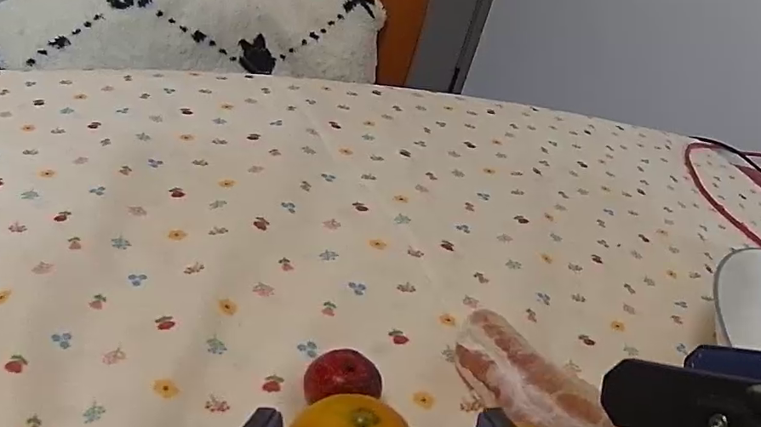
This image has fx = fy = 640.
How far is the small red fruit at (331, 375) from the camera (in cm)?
20.5
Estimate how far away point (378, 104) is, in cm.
41.9
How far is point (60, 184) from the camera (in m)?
0.264
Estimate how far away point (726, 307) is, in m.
0.265
